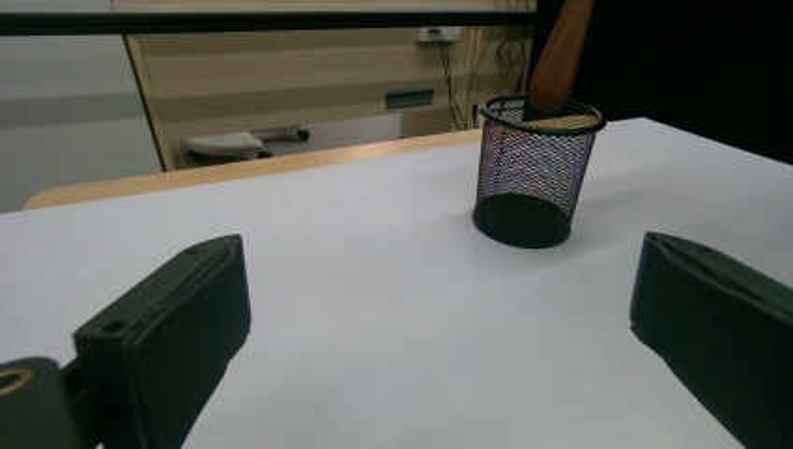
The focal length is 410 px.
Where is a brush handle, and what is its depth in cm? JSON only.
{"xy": [552, 83], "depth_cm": 29.4}
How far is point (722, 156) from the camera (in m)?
0.499
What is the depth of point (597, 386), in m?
0.212
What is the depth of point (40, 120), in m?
1.090
